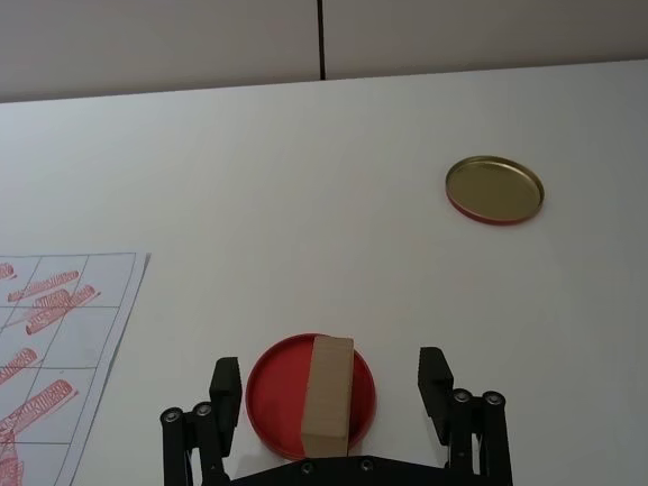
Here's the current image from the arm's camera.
the gold round lid @ (494, 188) further from lens than the spot at pixel (220, 25)
(A) Yes
(B) No
(B)
Say the depth of the spot at pixel (465, 58).
(A) 87.8 cm
(B) 41.9 cm
(B)
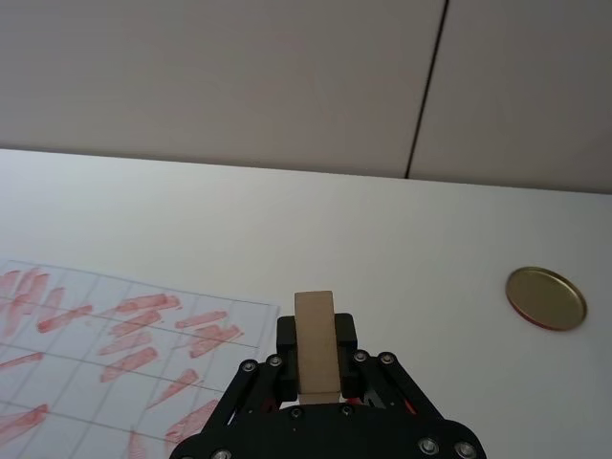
the spot at pixel (422, 111) further from lens than the stamp @ (315, 310)
(A) No
(B) Yes
(B)
Say the depth of the spot at pixel (561, 218).
(A) 122.5 cm
(B) 41.7 cm
(C) 71.5 cm
(B)
